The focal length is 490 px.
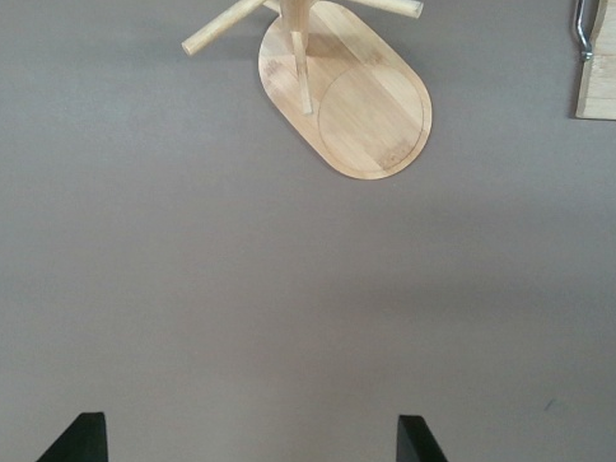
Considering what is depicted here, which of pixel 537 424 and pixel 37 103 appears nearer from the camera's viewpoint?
pixel 37 103

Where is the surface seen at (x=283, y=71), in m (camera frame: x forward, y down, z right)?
(0.559, -0.177, -0.028)

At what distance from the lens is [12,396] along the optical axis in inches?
24.59

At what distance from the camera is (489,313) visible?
24.40 inches

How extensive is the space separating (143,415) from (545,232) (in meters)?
0.560

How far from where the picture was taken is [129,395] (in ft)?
2.060

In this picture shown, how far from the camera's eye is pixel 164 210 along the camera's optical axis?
0.590m

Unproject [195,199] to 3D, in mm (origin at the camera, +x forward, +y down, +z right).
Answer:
(589, -38, -136)

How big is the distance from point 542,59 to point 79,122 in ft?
1.755

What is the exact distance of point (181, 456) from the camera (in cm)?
64.3

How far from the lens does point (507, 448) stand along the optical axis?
65.0cm

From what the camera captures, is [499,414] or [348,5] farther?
[499,414]

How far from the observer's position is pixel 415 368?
0.629m

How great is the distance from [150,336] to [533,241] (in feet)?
1.602

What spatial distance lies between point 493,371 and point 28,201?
0.618 meters

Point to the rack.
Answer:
(369, 101)

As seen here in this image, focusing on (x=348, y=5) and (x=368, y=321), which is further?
(x=368, y=321)

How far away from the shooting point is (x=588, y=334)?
627 mm
